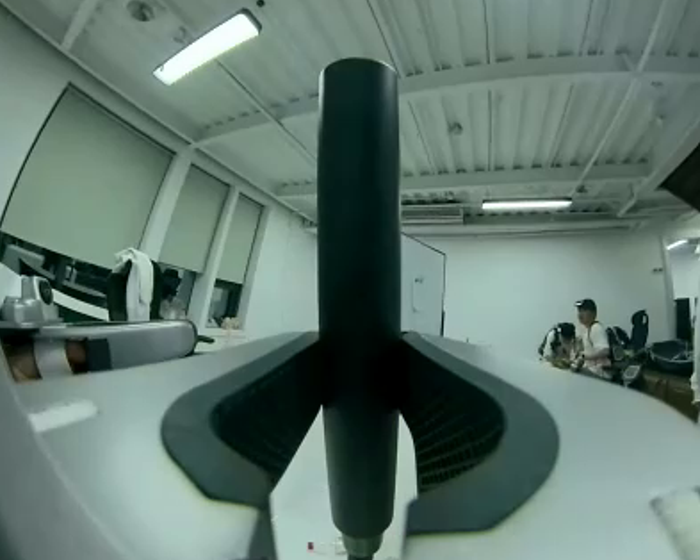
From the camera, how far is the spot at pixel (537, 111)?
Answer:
5.8 ft
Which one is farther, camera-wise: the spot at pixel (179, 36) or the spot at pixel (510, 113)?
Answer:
the spot at pixel (510, 113)
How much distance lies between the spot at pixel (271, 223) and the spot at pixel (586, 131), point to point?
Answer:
15.4 ft
